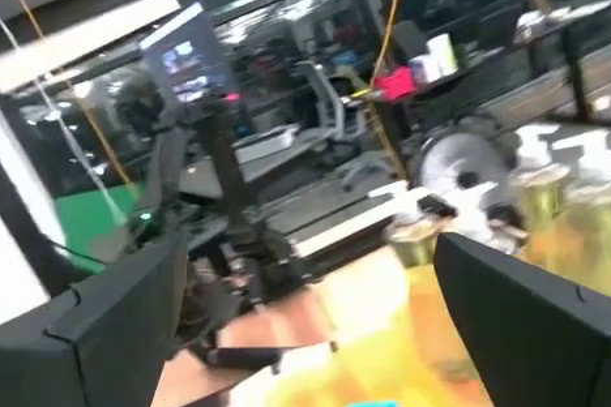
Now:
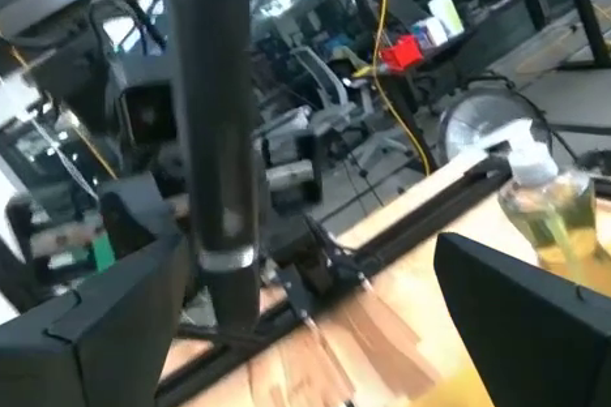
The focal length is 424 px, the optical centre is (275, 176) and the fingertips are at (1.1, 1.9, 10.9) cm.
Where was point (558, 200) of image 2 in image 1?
[420, 237]
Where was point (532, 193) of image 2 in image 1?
[406, 229]
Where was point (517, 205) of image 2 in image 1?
[396, 237]
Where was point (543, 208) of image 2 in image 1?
[412, 240]
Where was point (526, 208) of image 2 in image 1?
[402, 239]
